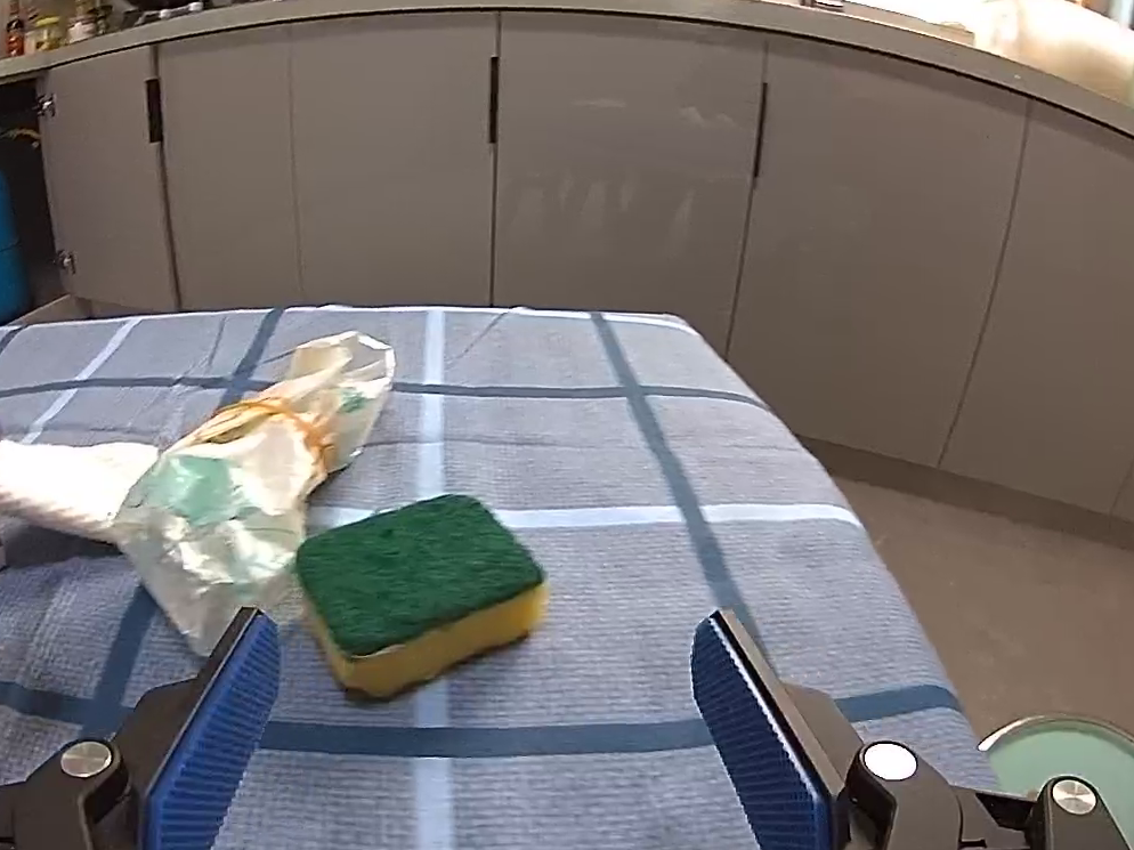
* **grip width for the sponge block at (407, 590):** 0.068 m.
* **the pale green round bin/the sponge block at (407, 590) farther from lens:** The pale green round bin.
